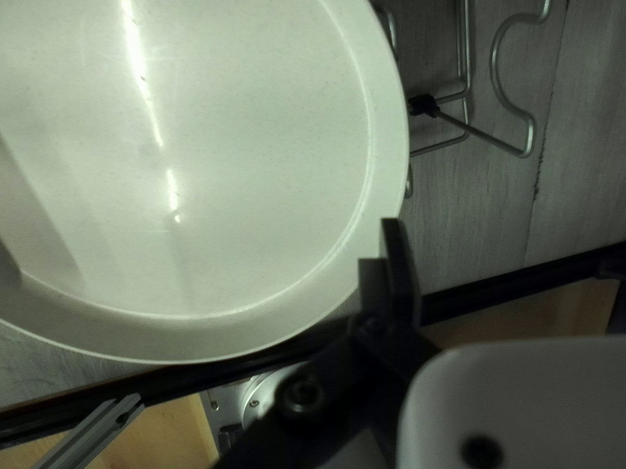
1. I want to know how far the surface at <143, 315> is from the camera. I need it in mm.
About 291 mm.
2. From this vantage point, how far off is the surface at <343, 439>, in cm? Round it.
About 11 cm.
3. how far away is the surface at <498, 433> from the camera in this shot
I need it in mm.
About 68 mm.
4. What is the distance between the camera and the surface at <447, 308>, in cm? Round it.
About 45 cm.
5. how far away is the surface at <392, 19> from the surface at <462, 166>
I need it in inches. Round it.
About 5 in.
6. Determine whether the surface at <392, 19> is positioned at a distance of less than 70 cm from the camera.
Yes.
